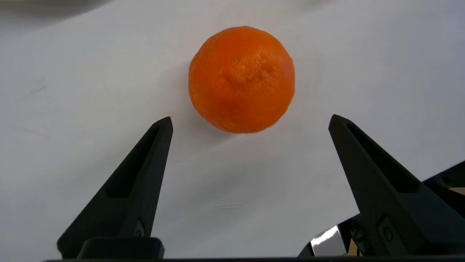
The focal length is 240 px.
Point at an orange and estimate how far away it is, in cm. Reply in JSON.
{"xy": [241, 68], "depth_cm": 13.3}
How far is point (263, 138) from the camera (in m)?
0.221
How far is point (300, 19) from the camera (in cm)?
20.5
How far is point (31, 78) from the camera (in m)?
0.176
